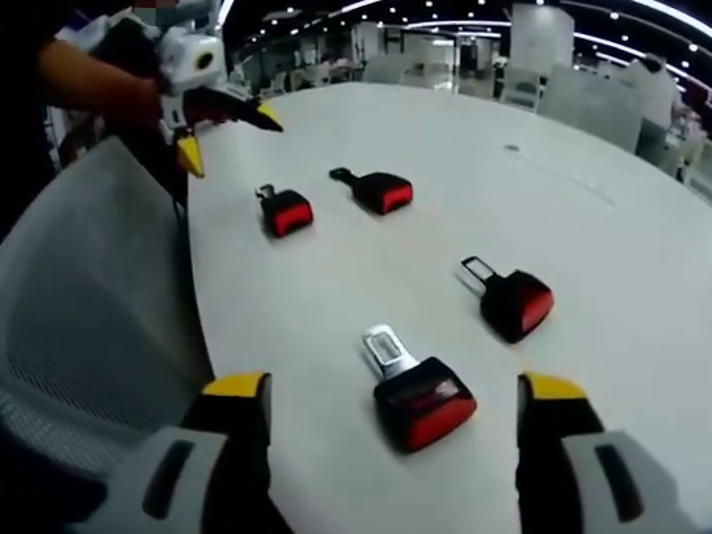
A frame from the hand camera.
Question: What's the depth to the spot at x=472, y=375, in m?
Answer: It's about 0.168 metres away.

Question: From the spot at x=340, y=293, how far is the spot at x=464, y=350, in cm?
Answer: About 11.3 centimetres, straight-line.

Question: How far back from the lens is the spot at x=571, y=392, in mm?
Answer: Somewhere near 61 millimetres.

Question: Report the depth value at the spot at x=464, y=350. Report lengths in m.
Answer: 0.183 metres from the camera.

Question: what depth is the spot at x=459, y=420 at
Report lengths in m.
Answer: 0.134 metres from the camera.

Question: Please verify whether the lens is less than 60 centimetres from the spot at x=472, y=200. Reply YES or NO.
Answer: YES

